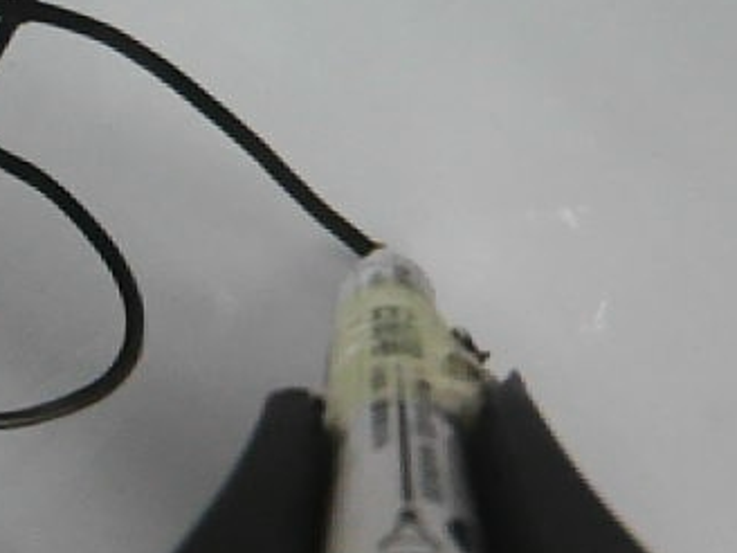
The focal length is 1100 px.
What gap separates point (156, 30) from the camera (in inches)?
7.99

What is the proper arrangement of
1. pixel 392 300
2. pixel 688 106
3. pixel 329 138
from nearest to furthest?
pixel 392 300 < pixel 688 106 < pixel 329 138

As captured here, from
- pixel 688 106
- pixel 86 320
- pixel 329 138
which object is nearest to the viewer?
pixel 688 106

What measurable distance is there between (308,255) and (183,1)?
52 millimetres

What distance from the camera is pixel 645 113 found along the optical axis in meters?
0.178

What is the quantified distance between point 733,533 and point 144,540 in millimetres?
113

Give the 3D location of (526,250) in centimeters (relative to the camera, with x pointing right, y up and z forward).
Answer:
(2.8, 0.4, 19.0)

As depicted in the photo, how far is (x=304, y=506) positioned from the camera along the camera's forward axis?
9.2 centimetres

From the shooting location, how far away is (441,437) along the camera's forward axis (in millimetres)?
107

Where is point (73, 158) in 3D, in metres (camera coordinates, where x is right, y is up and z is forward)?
(-0.057, 0.023, 0.214)

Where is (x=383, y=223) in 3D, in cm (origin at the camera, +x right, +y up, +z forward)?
(0.3, 0.9, 19.7)

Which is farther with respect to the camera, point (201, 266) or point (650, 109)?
point (201, 266)

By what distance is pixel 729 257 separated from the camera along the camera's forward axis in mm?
179

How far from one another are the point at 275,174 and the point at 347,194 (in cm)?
1.4

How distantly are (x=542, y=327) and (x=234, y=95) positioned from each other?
0.229 feet

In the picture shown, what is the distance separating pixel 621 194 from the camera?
183 millimetres

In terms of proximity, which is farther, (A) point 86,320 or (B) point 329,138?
(A) point 86,320

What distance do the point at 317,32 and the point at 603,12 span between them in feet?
0.165

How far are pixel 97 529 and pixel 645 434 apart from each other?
11.2 cm

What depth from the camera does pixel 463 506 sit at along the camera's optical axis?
0.095m

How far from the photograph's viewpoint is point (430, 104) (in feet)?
0.622

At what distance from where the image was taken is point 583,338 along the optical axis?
0.624 ft

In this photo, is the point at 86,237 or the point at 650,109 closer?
the point at 650,109
